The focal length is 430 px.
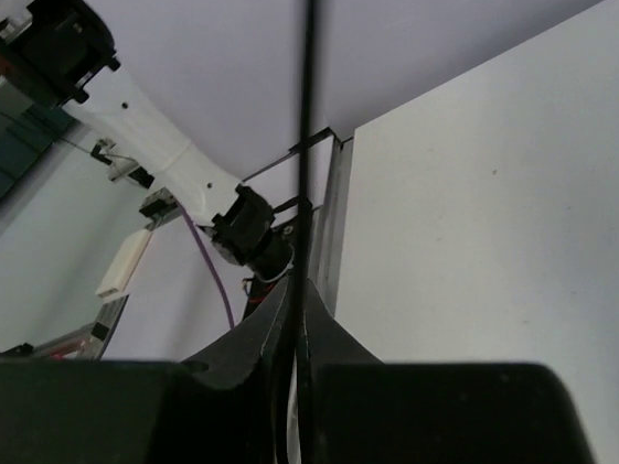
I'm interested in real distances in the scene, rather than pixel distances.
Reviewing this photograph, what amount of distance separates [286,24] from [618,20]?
1.486 feet

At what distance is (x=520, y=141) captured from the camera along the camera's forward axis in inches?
19.75

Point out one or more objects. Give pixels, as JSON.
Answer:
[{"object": "cord", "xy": [307, 100]}]

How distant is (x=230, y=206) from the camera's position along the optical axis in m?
0.524

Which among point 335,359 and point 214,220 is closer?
point 335,359

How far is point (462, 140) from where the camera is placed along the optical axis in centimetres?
56.8

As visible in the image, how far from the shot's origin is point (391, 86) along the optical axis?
0.739 meters

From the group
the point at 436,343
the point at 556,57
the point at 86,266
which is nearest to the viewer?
the point at 436,343

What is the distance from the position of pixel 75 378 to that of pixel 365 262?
0.510 meters

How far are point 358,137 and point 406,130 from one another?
104mm

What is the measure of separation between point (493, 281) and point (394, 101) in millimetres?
448

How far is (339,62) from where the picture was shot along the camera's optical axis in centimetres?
72.0

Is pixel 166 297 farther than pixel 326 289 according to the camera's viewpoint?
Yes

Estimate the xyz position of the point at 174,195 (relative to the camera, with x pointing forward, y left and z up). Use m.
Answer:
(0.506, 0.157, 0.042)

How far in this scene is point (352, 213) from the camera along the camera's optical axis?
61.7 cm

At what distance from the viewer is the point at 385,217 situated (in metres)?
0.565

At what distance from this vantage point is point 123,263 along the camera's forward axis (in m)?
0.991

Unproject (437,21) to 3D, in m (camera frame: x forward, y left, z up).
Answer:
(0.654, -0.195, 0.320)
